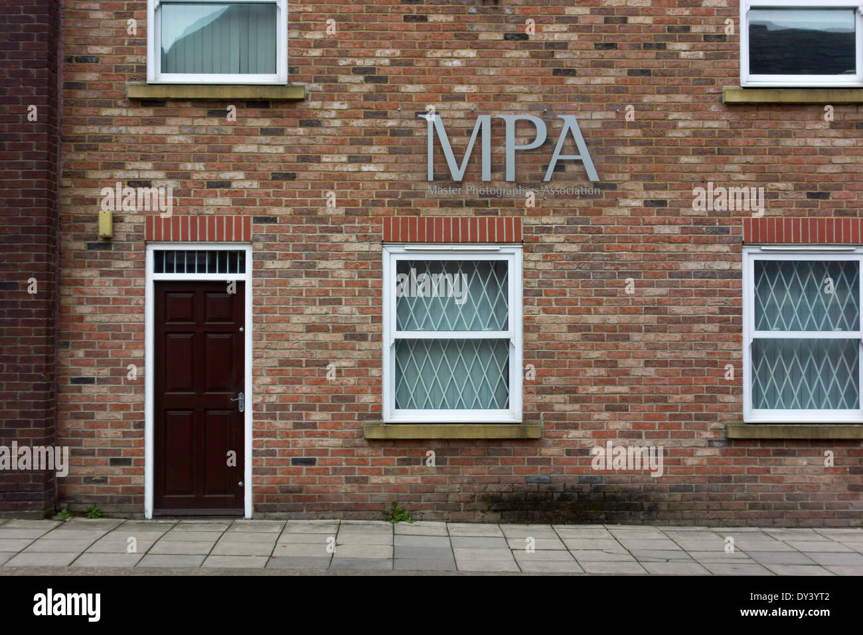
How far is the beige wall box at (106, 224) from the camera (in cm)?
788.3
